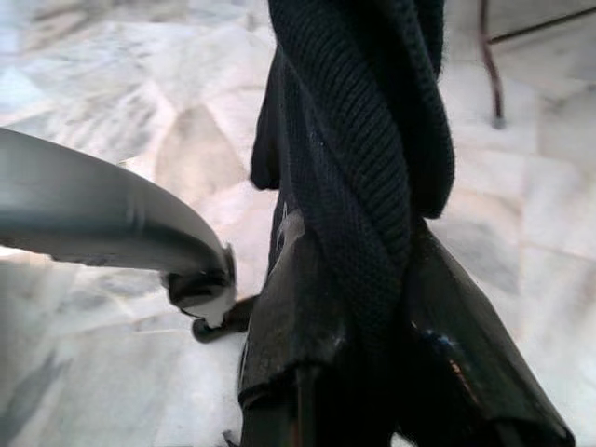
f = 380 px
Tell me the distance between the camera and pixel (205, 374).
(a) 79.9 cm
(b) 30.7 cm
(c) 49.5 cm
(a)
Tell me the distance between the camera and pixel (526, 197).
(a) 163.7 cm
(b) 91.7 cm
(b)
Tell me the distance between the camera and pixel (217, 399).
(a) 38.3 cm
(b) 155.3 cm
(c) 77.1 cm
(c)
Tell me the distance between the camera and pixel (88, 242).
(a) 17.7 cm
(b) 32.7 cm
(b)
Tell me the distance between the camera and pixel (570, 172).
(a) 93.7 cm
(b) 191.6 cm
(c) 45.8 cm
(a)
Tell me the distance between the camera and pixel (554, 105).
(a) 103.6 cm
(b) 47.6 cm
(c) 225.3 cm
(a)
For this image, is pixel (217, 165) less than 200 cm away from the camera?
(a) Yes
(b) No
(a)
Work out how far pixel (88, 242) is from pixel (217, 399).
(a) 7.5 cm
(b) 29.0 cm
(c) 56.8 cm
(d) 14.8 cm
(c)
